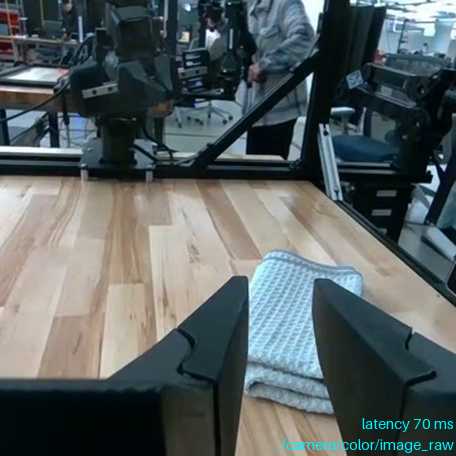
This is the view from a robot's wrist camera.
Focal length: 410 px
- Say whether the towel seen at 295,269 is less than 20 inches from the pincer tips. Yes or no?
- Yes
